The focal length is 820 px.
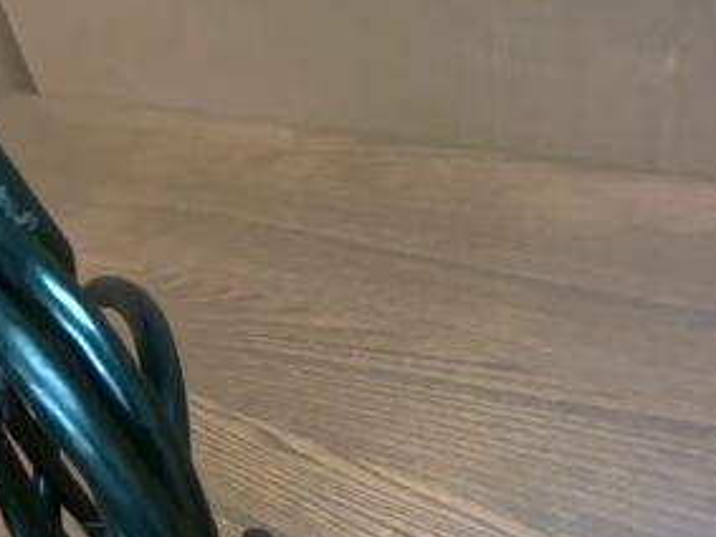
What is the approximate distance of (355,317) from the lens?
27.48 inches

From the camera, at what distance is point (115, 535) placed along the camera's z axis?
0.074 metres

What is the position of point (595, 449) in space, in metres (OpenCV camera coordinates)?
(0.153, 0.120, 0.575)

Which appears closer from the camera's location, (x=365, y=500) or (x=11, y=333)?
(x=11, y=333)

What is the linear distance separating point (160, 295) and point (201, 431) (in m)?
0.175

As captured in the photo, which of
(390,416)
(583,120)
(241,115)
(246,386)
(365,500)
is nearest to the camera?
(365,500)

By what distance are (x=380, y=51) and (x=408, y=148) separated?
0.340 feet

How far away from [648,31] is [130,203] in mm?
524

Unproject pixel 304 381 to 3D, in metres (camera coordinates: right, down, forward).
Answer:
(-0.044, 0.089, 0.654)

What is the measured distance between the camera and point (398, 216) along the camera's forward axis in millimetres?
792

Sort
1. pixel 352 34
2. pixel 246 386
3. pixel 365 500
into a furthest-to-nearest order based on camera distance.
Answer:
pixel 352 34 > pixel 246 386 > pixel 365 500

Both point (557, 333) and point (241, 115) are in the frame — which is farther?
point (241, 115)

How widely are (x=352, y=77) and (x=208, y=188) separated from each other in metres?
0.191

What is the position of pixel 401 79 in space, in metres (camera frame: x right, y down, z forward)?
(0.039, -0.189, 0.843)

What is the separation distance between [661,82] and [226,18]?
1.454 ft

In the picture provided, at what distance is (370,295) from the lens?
0.716 metres

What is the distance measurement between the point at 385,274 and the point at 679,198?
256 millimetres

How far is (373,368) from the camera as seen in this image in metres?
0.654

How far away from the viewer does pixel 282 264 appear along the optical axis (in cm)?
76.3

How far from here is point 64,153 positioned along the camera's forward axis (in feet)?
3.233

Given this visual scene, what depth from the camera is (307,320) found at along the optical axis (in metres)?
0.703

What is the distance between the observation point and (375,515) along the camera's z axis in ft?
1.828
